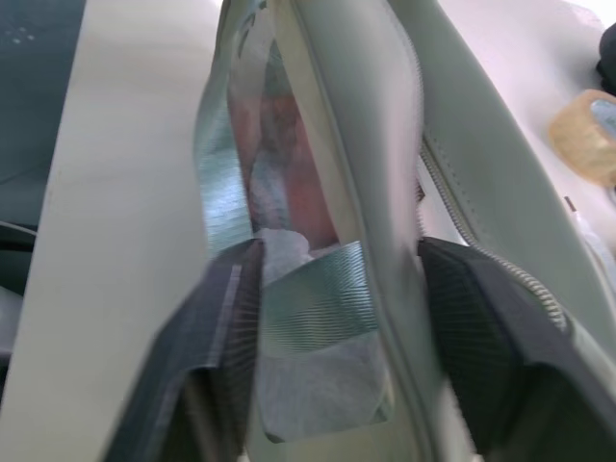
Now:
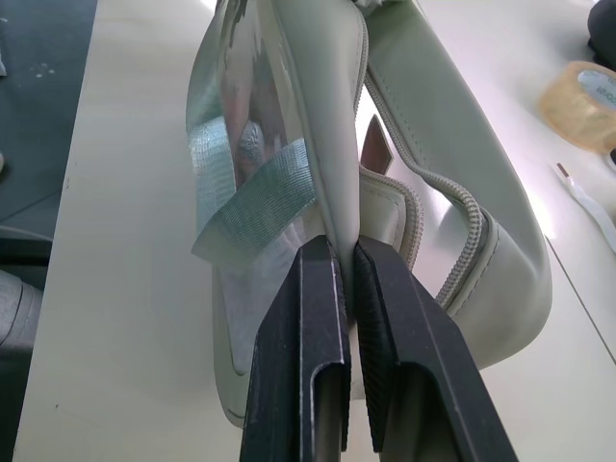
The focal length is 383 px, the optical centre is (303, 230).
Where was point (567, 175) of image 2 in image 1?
[574, 210]
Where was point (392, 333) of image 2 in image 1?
on the gripper
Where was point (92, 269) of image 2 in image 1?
[76, 299]
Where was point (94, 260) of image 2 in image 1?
[78, 289]
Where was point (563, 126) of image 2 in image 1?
[572, 156]
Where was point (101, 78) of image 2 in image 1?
[92, 73]
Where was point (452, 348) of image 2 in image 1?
on the gripper
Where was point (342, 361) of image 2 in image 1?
on the gripper
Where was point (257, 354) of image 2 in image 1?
on the gripper
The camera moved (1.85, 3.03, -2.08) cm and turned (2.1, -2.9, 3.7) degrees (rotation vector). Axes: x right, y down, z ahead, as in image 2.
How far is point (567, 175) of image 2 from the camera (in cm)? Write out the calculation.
Same point in image 1: (574, 210)
Lens distortion: small
Corrected for the turn = (574, 210) rotated by (-2.1, 2.9, -3.7) degrees = (602, 205)
Shift in x = 602 − 567 = 35 px
Pixels from centre = 602 − 303 = 299 px
Depth = (focal length × move right − pixels from centre × move ahead) / shift = (383 × 1.85 − 299 × (-2.08)) / 35 = (708.55 − (-621.92)) / 35 = 1330.47 / 35 = 38.0 cm
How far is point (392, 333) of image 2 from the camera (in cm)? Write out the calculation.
Same point in image 1: it moves with the camera, so can't triangulate
Depth by eye ≈ 6.2 cm
